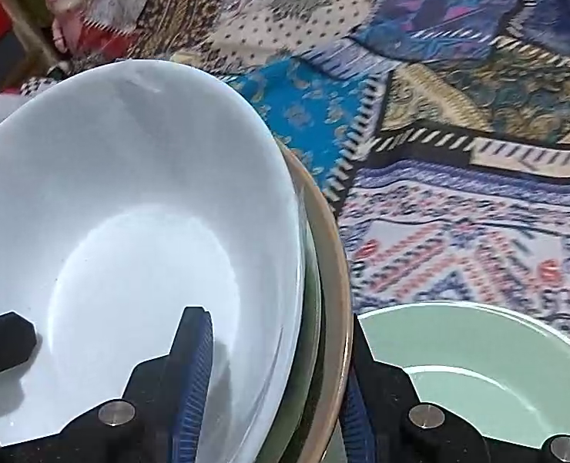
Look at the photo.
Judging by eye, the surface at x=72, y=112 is 14.1 centimeters from the camera.
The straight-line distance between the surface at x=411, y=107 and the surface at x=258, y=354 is 29.3 centimeters.
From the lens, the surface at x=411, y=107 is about 35.9 centimeters away.
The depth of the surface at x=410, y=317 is 22.5 centimeters.
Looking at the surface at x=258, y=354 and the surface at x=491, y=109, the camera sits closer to the surface at x=258, y=354.
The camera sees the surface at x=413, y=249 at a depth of 26.6 centimeters.
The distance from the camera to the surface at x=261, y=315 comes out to 12.4 centimeters.
